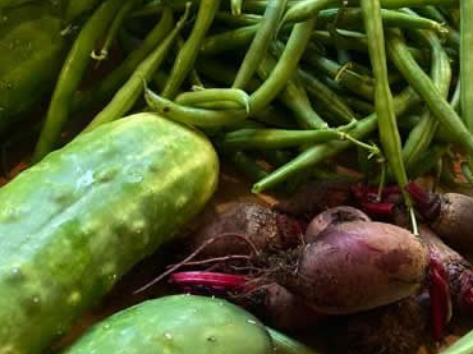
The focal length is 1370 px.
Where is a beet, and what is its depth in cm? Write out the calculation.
Pixel: (358, 267)
Endpoints: (281, 281), (427, 254)
Apparent size = sqrt((427 - 281)^2 + (281 - 254)^2) = 148 px
Physical size: about 5.8 cm
Depth = focal length * physical size / apparent size = 1370 * 5.8 / 148 = 53.7 cm
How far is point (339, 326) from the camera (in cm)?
55.4
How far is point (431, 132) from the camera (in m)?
0.603
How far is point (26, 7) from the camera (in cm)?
61.9
